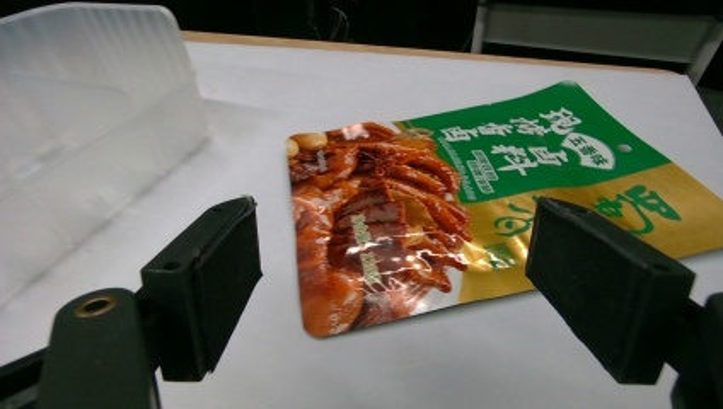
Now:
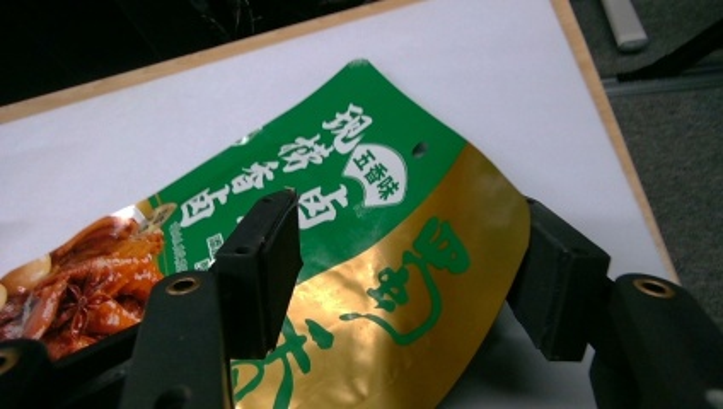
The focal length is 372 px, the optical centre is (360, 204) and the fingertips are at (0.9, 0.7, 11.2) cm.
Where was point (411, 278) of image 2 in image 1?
[625, 207]
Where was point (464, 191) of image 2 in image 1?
[669, 181]
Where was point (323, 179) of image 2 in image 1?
[547, 144]
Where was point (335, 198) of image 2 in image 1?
[558, 155]
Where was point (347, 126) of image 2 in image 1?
[560, 120]
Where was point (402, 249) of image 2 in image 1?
[616, 192]
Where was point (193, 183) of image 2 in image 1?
[442, 121]
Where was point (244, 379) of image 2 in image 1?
[517, 226]
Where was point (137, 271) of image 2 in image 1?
[420, 155]
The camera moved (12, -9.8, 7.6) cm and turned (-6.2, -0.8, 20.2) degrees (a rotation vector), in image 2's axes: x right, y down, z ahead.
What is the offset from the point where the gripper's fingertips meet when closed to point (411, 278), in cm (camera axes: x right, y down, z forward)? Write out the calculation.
Match in image 1: (625, 207)
Lens distortion: small
With the camera's turn undone = (625, 207) rotated by (6.2, 0.8, -20.2) degrees = (615, 72)
Disparity in y = 72 − 278 = -206 px
Pixels from centre = 72 − 204 = -132 px
Depth = (focal length × move down − pixels from centre × move ahead) ÷ disparity = (372 × (-9.8) − (-132) × 7.6) ÷ (-206) = (-3645.6 − (-1003.2)) ÷ (-206) = -2642.4 ÷ (-206) = 12.8 cm
Right of the camera = (x − centre x) × depth ÷ focal length = (411 − 360) × 12.8 ÷ 372 = 1.8 cm
Down from the camera = (y − centre y) × depth ÷ focal length = (278 − 204) × 12.8 ÷ 372 = 2.5 cm
From the fingertips = (right, down, depth) − fingertips = (1.8, 2.5, 12.8) − (0.9, 0.7, 11.2) = (0.9, 1.8, 1.6) cm
Between the fingers? no
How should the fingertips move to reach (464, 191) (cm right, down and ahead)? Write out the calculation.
Match in image 1: (669, 181)
Lens distortion: small
With the camera's turn undone = (669, 181) rotated by (6.2, 0.8, -20.2) degrees = (652, 29)
Disparity in x = 652 − 464 = 188 px
Pixels from centre = 652 − 360 = 292 px
Depth = (focal length × move right − pixels from centre × move ahead) ÷ disparity = (372 × 12 − 292 × 7.6) ÷ 188 = (4464 − 2219.2) ÷ 188 = 2244.8 ÷ 188 = 11.9 cm
Right of the camera = (x − centre x) × depth ÷ focal length = (464 − 360) × 11.9 ÷ 372 = 3.3 cm
Down from the camera = (y − centre y) × depth ÷ focal length = (191 − 204) × 11.9 ÷ 372 = -0.4 cm
From the fingertips = (right, down, depth) − fingertips = (3.3, -0.4, 11.9) − (0.9, 0.7, 11.2) = (2.4, -1.1, 0.7) cm
Between the fingers? maybe
